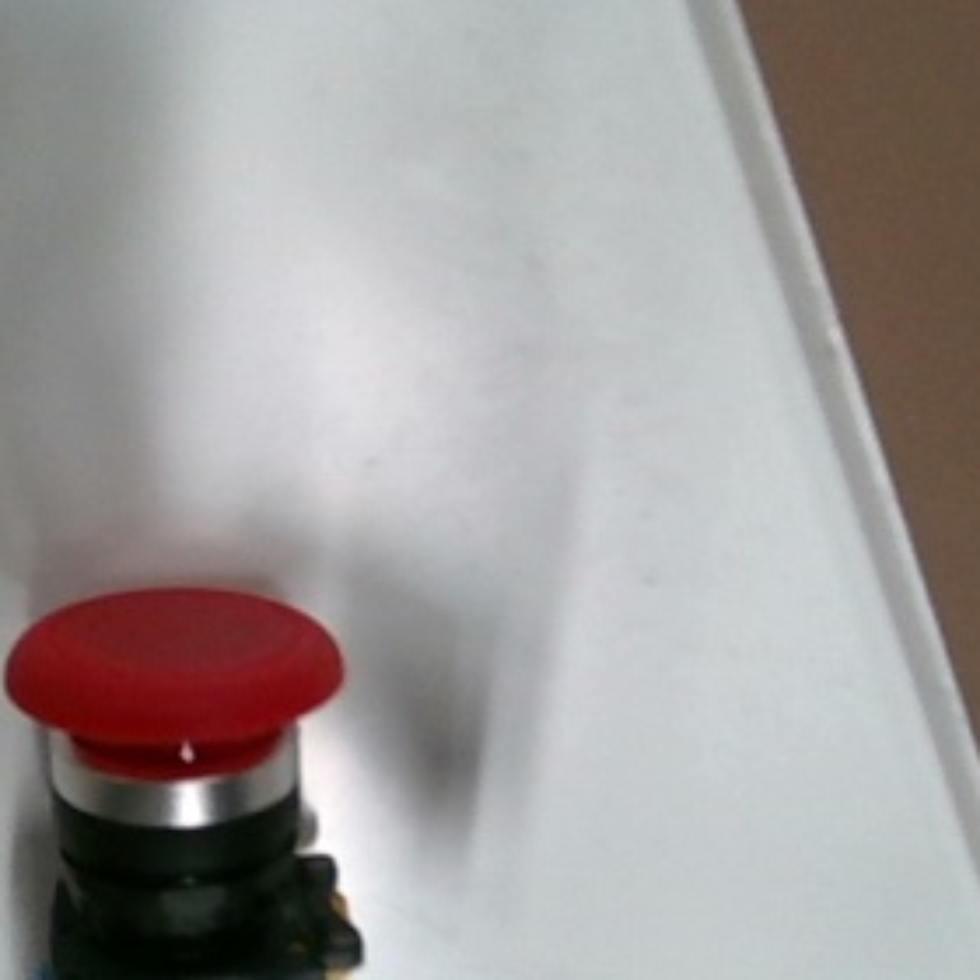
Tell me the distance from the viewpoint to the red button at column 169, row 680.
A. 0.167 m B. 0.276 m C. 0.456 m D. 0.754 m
A
